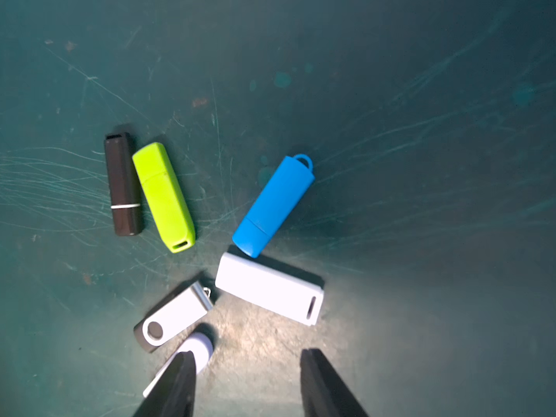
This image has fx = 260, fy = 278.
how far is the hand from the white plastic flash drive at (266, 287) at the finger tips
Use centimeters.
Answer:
Distance is 5.2 cm.
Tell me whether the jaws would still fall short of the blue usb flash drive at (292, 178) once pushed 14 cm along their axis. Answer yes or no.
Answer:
no
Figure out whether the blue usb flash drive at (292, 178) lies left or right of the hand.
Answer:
right
